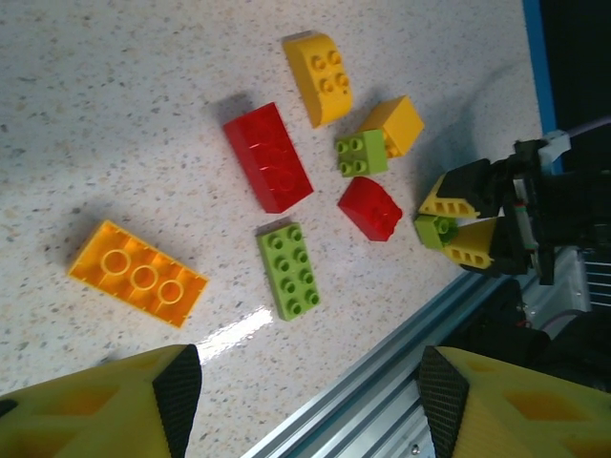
Guess how far the surface at (299, 238) is from the lens. I need it in inches.
=> 10.2 in
what is distance of the surface at (426, 308) to the camera
I need it in inches.
=> 14.4 in
please estimate depth for the surface at (290, 77)
I need it in inches.
=> 10.5 in
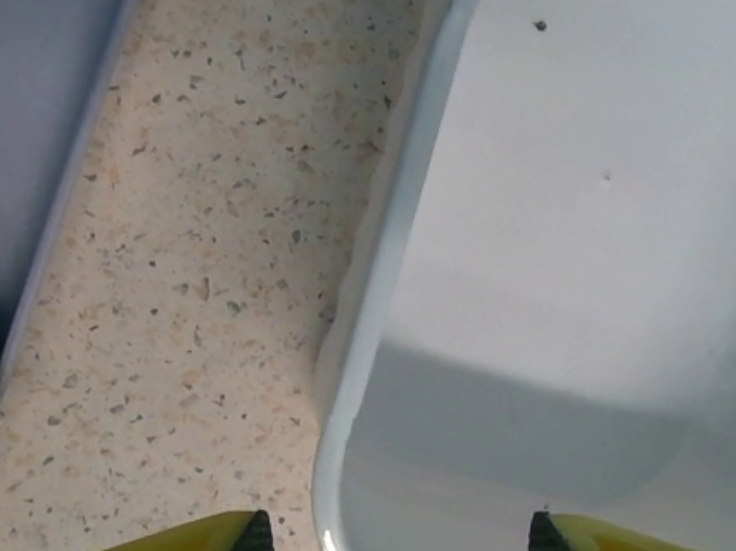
Guess how far the surface at (194, 121) is from the lens. I need it in inches.
=> 7.0 in
what is distance of the surface at (114, 64) to the camera
I need it in inches.
=> 6.7 in
please estimate depth for the surface at (462, 365)
I need it in inches.
=> 8.1 in
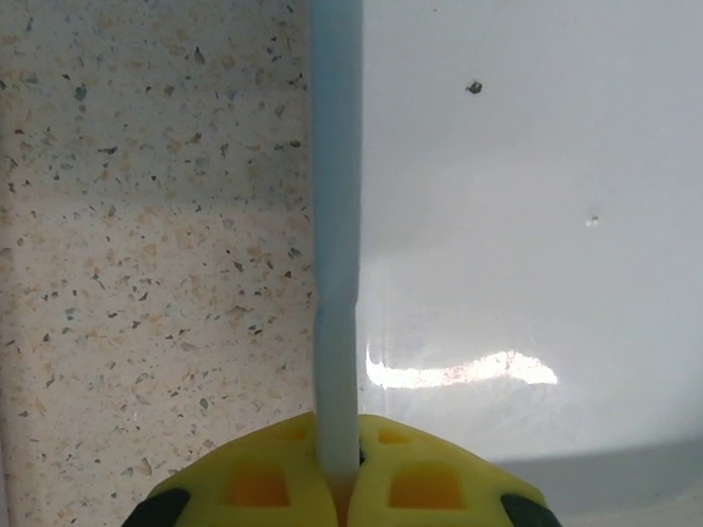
Guess how far the surface at (213, 73) is from the lens. I need it in inches.
=> 5.1 in
what is distance of the surface at (597, 389) to the camera
I need it in inches.
=> 6.2 in
please estimate depth for the surface at (597, 187)
I need it in inches.
=> 5.7 in
